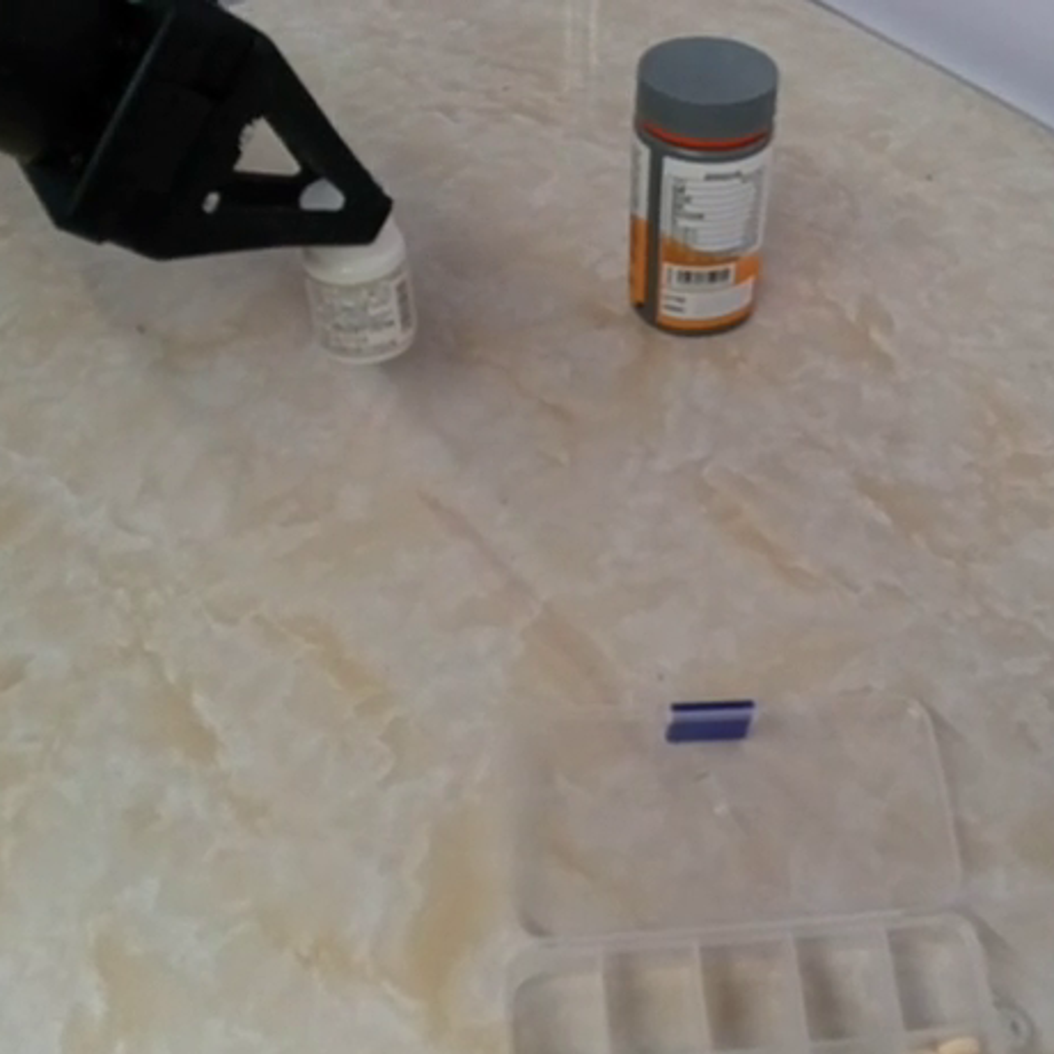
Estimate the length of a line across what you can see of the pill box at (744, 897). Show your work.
Physical size ≈ 12.7 cm
Endpoints: (516, 897), (956, 897)
Apparent size = 956 − 516 = 440 px
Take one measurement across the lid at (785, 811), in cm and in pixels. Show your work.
Physical size ≈ 13.0 cm
Endpoints: (517, 828), (949, 802)
Apparent size = √((949 − 517)² + (828 − 802)²) = 433 px
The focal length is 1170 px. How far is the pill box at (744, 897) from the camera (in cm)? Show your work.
Depth = focal length × physical size ÷ apparent size = 1170 × 12.7 ÷ 440 = 33.8 cm
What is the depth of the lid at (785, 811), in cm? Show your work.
Depth = focal length × physical size ÷ apparent size = 1170 × 13.0 ÷ 433 = 35.1 cm
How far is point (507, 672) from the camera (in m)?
0.366
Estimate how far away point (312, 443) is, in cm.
42.2
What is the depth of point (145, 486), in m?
0.404
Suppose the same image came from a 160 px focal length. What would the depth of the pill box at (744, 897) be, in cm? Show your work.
Depth = focal length × physical size ÷ apparent size = 160 × 12.7 ÷ 440 = 4.6 cm
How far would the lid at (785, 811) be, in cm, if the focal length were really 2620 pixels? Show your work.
Depth = focal length × physical size ÷ apparent size = 2620 × 13.0 ÷ 433 = 78.7 cm
